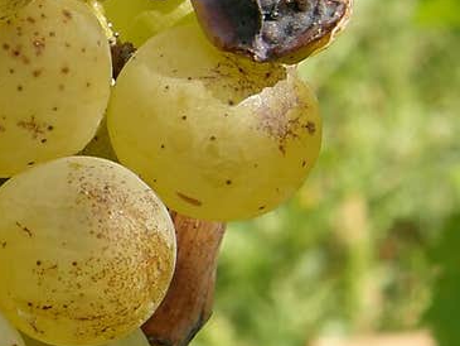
Q: Determine whether the green grape @ [213, 126] is narrower than 0.03 metres.
[1] Yes [2] No
A: [1]
Q: What's the z-distance of the green grape @ [213, 126] from the camera?
[1] 0.13 metres [2] 0.19 metres
A: [2]
